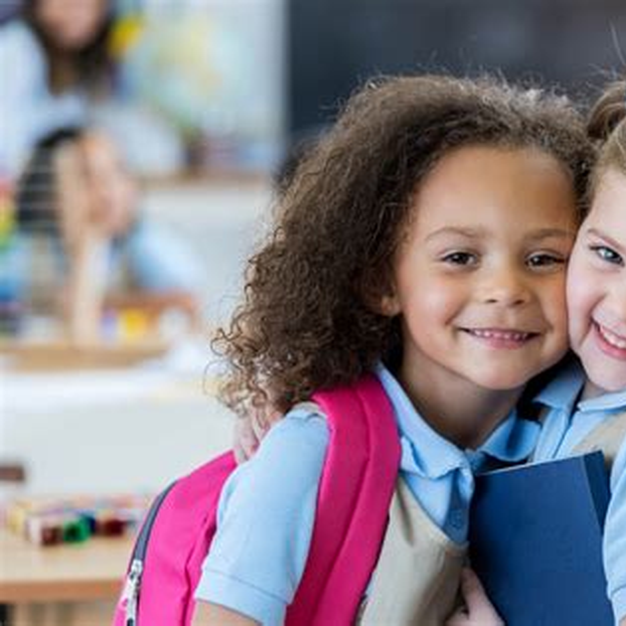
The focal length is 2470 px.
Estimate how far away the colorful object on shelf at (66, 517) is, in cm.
195.9
